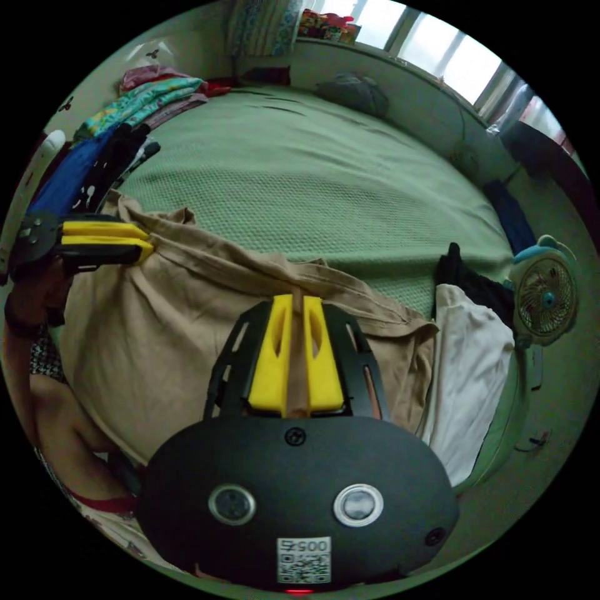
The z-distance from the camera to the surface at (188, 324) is 0.187 meters.
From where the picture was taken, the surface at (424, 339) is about 0.208 meters away.
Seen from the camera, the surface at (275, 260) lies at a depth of 0.193 meters.
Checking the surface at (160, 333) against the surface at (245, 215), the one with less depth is the surface at (160, 333).
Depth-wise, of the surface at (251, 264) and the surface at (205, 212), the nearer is the surface at (251, 264).
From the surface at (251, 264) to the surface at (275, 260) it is 0.027 meters.
